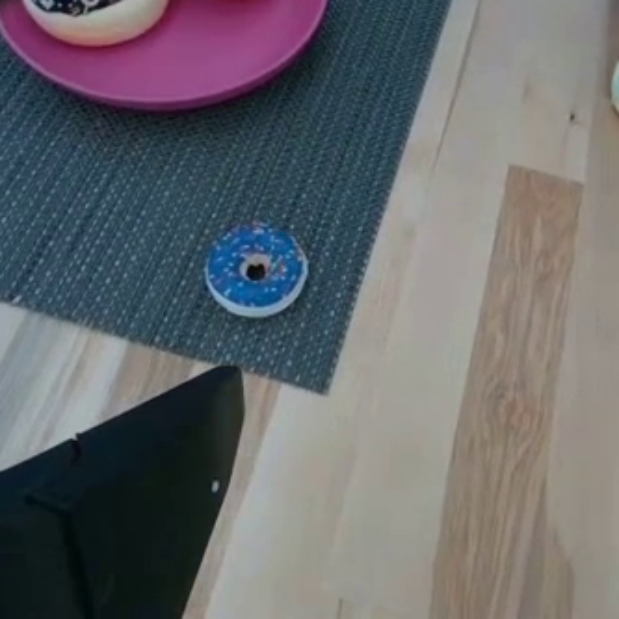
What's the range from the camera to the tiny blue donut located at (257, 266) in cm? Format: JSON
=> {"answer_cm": 30.7}
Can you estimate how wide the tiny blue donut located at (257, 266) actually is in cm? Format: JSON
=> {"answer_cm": 4.9}
